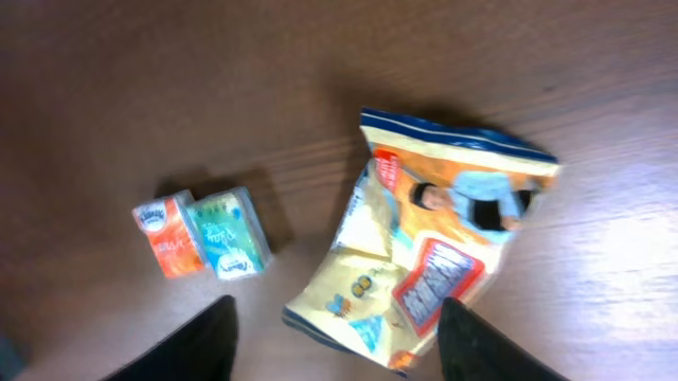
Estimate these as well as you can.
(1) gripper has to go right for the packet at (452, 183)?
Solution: yes
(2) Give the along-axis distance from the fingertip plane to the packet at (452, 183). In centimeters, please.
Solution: approx. 11.8 cm
